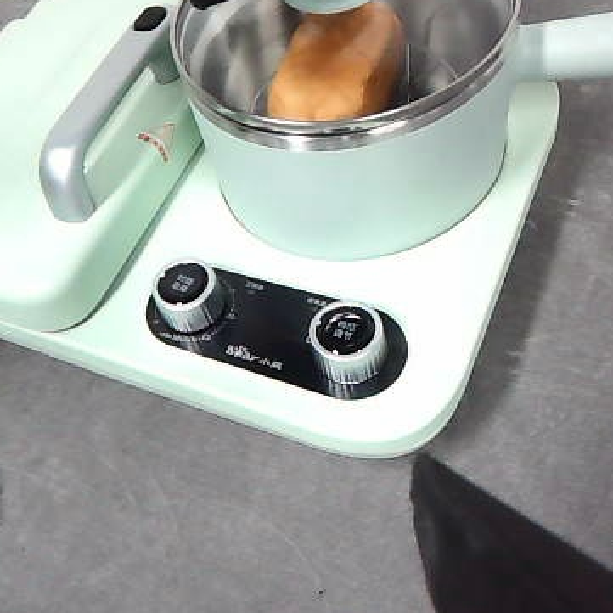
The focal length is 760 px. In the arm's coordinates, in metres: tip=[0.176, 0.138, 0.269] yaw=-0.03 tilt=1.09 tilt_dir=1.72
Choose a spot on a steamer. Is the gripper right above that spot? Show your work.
Steamer: at (360, 184)
Spot straight below the gripper: below the image
Error right in the image ≈ 0.029 m
Error up in the image ≈ 0.203 m
Image right, in the arm's axes = (cos(yaw), sin(yaw)) = (cos(-0.03), sin(-0.03)) = (1.000, -0.030)
Image up, in the arm's axes = (-sin(yaw), cos(yaw)) = (0.030, 1.000)
Move = error right · image right + error up · image up = 0.029 · (1.000, -0.030) + 0.203 · (0.030, 1.000) = (0.035, 0.202) m
Goal = tip + move = (0.176, 0.138) + (0.035, 0.202) = (0.211, 0.340) m
Length of the move = √(0.035² + 0.202²) = 0.205 m
Lined up (within 0.02 m)? 0.205 ≥ 0.02, so no
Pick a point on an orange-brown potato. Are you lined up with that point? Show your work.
Orange-brown potato: at (335, 65)
Spot straight below the gripper: below the image
Error right in the image ≈ 0.027 m
Error up in the image ≈ 0.254 m
Image right, in the arm's axes = (cos(yaw), sin(yaw)) = (cos(-0.03), sin(-0.03)) = (1.000, -0.030)
Image up, in the arm's axes = (-sin(yaw), cos(yaw)) = (0.030, 1.000)
Move = error right · image right + error up · image up = 0.027 · (1.000, -0.030) + 0.254 · (0.030, 1.000) = (0.035, 0.253) m
Goal = tip + move = (0.176, 0.138) + (0.035, 0.253) = (0.211, 0.391) m
Length of the move = √(0.035² + 0.253²) = 0.255 m
Lined up (within 0.02 m)? 0.255 ≥ 0.02, so no
